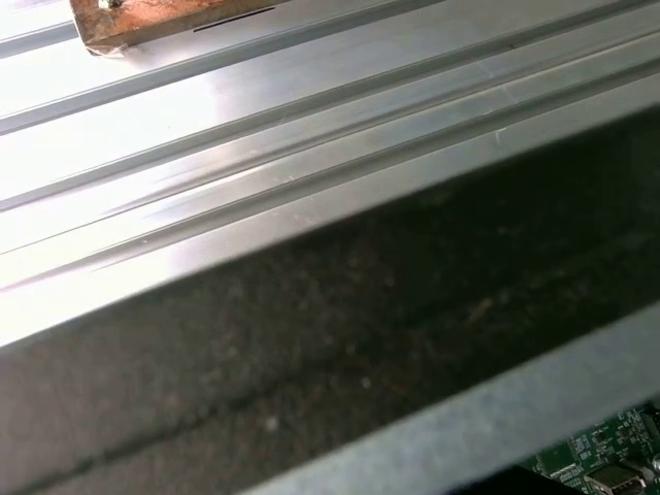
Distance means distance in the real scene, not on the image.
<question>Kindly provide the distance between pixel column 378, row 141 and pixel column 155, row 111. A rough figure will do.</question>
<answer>11 centimetres</answer>
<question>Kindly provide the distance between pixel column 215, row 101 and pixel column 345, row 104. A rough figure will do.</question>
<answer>7 centimetres</answer>
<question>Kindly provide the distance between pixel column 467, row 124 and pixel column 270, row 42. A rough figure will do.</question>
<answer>11 centimetres</answer>
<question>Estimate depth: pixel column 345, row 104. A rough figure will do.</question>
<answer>21 centimetres</answer>
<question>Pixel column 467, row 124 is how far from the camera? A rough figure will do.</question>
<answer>21 centimetres</answer>
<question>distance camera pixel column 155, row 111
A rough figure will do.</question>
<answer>20 centimetres</answer>
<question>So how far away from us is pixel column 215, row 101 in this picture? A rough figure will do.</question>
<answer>20 centimetres</answer>
